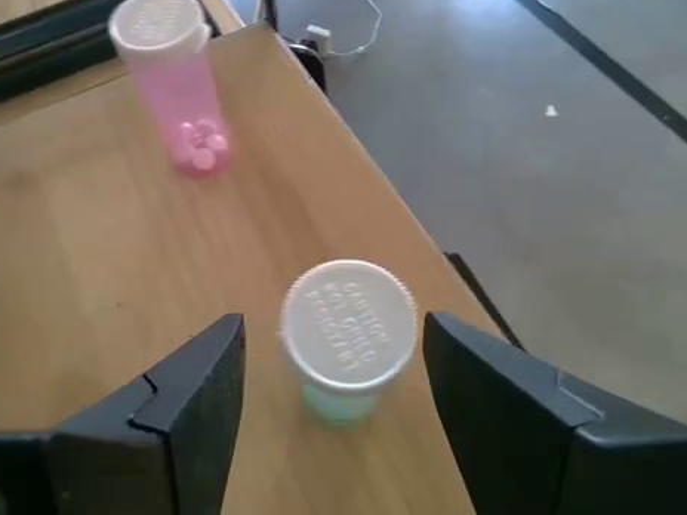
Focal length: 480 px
<question>Reading the picture like a line of English text, which of the pink bottle at (168, 74) or the white cap at (350, 323) would you reach last?</question>
<answer>the white cap</answer>
<question>Seen from the camera, does reaching the pink bottle at (168, 74) from its right put the hand between the white cap at (350, 323) and the pink bottle at (168, 74)?</question>
<answer>yes</answer>
<question>Suppose scene points in front of the lens get negative z values. Which object's z is the maximum of the two, the white cap at (350, 323) or the pink bottle at (168, 74)?</question>
<answer>the white cap</answer>
